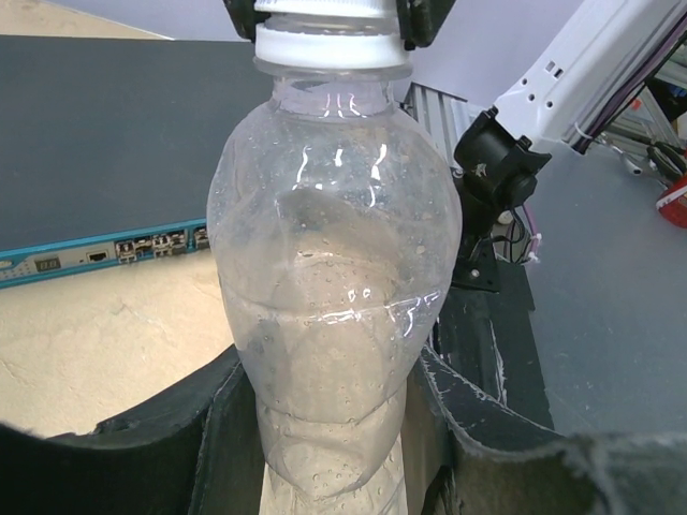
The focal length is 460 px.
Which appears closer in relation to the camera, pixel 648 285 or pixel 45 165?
pixel 45 165

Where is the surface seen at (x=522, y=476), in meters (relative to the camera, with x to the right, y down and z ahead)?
(0.016, 0.020, 0.041)

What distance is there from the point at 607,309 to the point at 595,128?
347mm

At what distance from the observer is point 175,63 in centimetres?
54.5

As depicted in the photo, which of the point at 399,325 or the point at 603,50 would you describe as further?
the point at 603,50

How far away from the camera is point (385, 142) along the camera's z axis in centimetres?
8.7

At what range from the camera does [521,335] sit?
492 mm

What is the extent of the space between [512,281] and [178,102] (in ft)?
1.40

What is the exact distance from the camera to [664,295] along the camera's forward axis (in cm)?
60.5

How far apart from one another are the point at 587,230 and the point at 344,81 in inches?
26.02

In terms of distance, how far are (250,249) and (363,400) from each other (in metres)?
0.04

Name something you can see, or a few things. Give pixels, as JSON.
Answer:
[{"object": "clear bottle", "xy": [335, 279]}]

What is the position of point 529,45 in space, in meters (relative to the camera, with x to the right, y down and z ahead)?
(0.284, -0.322, 0.691)

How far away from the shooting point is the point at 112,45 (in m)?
0.53

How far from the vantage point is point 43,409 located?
13.13 inches

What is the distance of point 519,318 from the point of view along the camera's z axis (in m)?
0.51

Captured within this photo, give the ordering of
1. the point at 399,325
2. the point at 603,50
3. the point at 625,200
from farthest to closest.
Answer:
the point at 625,200
the point at 603,50
the point at 399,325

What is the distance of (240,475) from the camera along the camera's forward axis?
0.10 m
